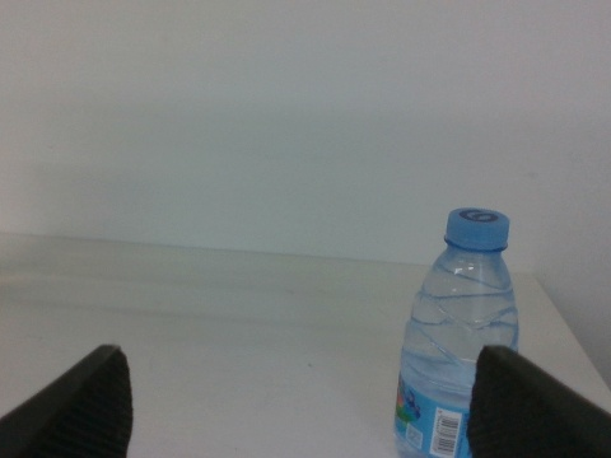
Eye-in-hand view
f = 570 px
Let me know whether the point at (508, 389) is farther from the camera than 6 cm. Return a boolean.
True
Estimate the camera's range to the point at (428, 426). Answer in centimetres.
33.4
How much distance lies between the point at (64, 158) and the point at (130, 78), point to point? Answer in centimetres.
12.7
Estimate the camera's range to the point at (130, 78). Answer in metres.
0.612
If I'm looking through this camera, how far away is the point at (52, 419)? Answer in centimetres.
8.3
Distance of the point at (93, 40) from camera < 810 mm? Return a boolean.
True
